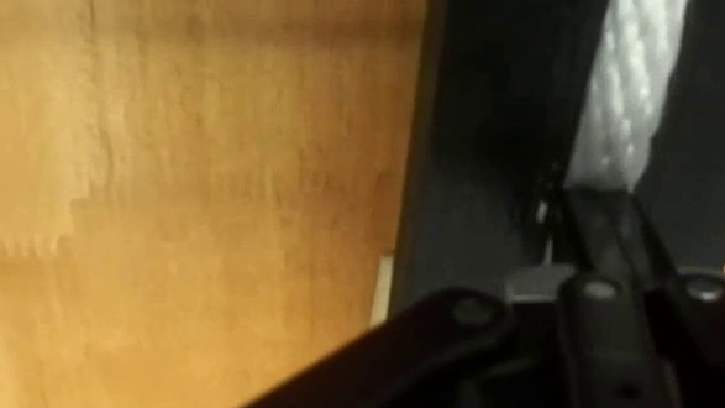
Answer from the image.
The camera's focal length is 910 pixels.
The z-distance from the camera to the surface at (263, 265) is 0.237 m.
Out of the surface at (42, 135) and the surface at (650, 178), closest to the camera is the surface at (650, 178).
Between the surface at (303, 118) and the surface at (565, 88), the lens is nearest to the surface at (565, 88).
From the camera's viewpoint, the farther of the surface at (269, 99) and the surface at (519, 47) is the surface at (269, 99).
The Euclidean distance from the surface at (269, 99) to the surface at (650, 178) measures 0.090 m.
